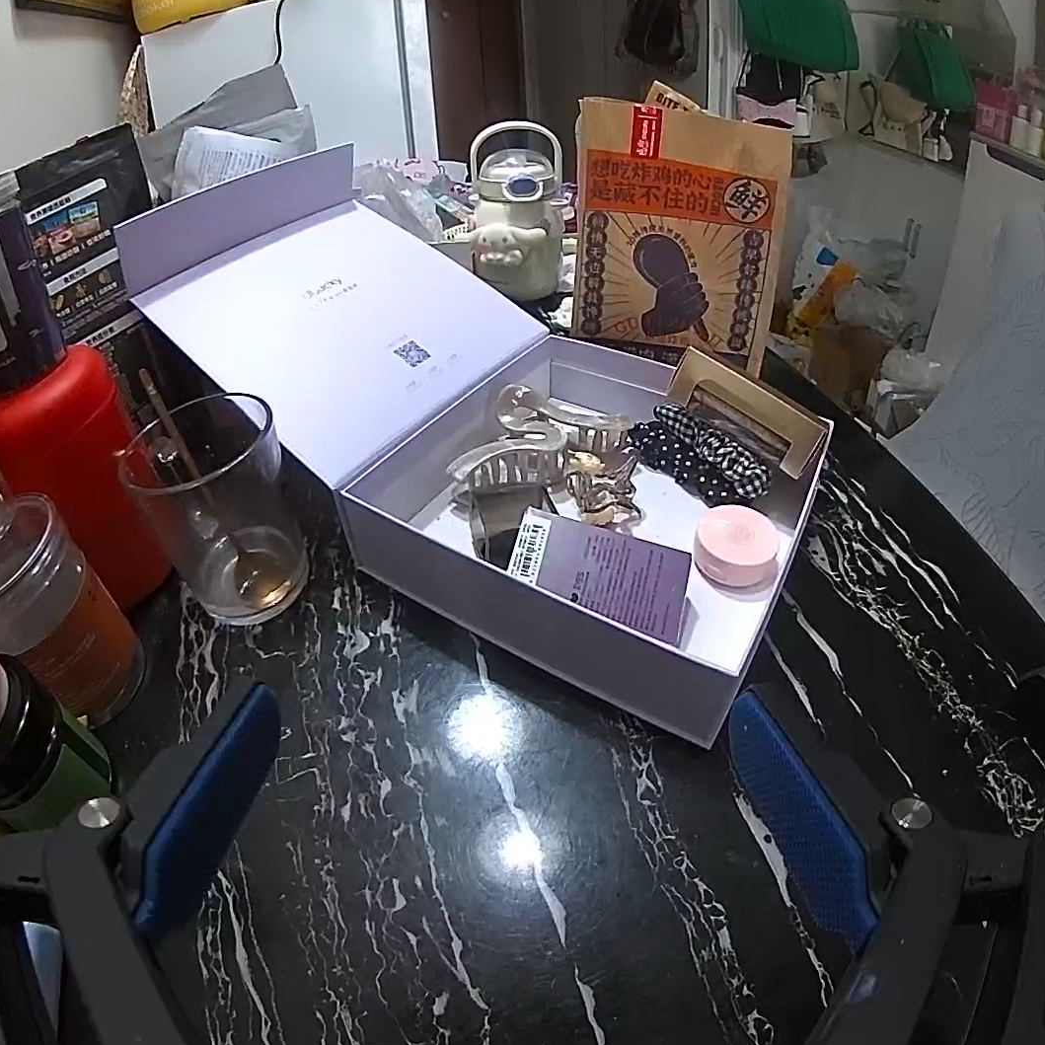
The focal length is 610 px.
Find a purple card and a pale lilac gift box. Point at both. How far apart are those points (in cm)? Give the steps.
Purple card: at (617, 585), depth ≈ 29.3 cm
Pale lilac gift box: at (553, 639), depth ≈ 27.7 cm
Difference in the image plane ≈ 4.0 cm
Depth difference = 29.3 − 27.7 = 1.6 cm
Straight-line distance = √(difference in the image plane² + depth difference²) = √(4.0² + 1.6²) = 4.3 cm
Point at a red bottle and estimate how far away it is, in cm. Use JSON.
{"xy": [59, 462], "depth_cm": 25.8}
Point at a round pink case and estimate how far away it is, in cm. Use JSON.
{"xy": [737, 543], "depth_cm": 32.1}
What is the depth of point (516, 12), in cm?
282.2
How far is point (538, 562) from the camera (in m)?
0.297
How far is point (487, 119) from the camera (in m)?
3.284
